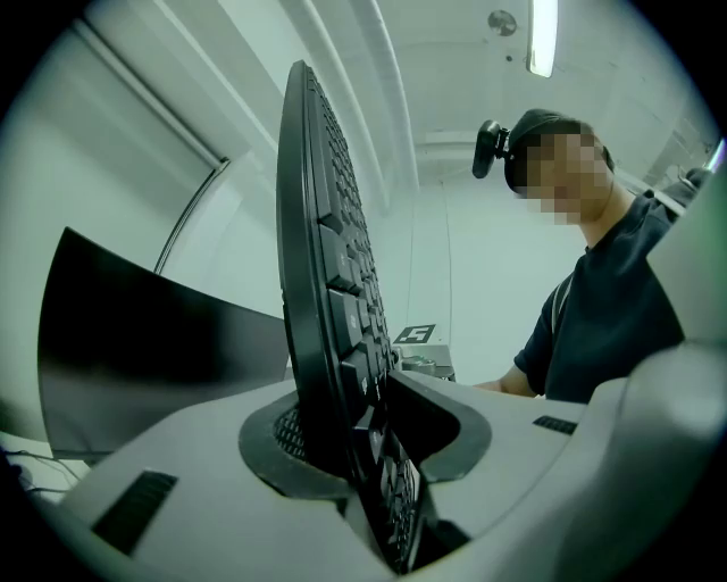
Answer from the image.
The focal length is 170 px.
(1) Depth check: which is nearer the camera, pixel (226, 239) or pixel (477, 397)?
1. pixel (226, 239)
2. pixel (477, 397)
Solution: 2
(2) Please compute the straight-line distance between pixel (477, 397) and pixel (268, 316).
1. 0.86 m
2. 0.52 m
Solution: 2
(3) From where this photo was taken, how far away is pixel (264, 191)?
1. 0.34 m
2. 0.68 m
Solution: 2
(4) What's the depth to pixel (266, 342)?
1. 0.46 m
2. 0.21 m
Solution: 1
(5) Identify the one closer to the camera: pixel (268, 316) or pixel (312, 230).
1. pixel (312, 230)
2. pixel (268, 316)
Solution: 1
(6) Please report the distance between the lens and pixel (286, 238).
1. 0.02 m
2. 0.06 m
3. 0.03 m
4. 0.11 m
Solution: 2
